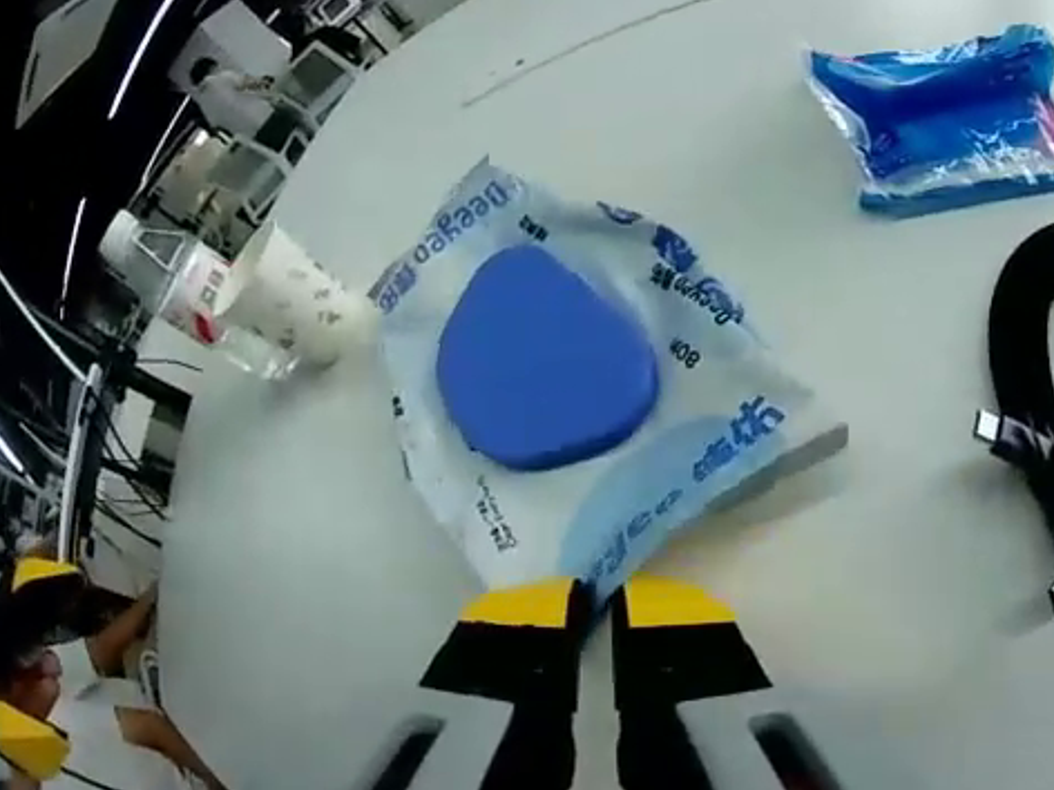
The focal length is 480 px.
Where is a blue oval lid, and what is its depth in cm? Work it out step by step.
Pixel: (548, 378)
Opposite edges: (478, 449), (600, 295)
Apparent size = √((600 - 478)² + (449 - 295)²) = 196 px
Actual size ≈ 6.7 cm
Distance from the camera = focal length × actual size / apparent size = 480 × 6.7 / 196 = 16.4 cm
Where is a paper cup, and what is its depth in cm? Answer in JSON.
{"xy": [280, 295], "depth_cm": 21.3}
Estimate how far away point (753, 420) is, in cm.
11.8
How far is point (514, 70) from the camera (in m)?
0.341
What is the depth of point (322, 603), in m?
0.183
